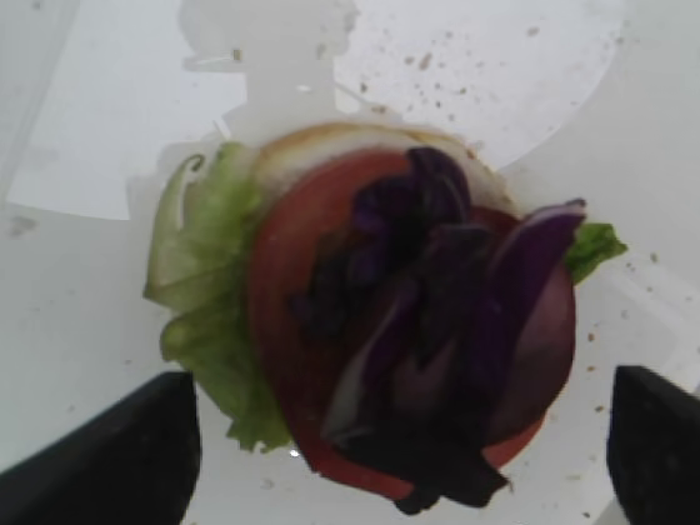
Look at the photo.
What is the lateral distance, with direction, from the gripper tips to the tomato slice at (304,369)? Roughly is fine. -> 0.02 m to the left
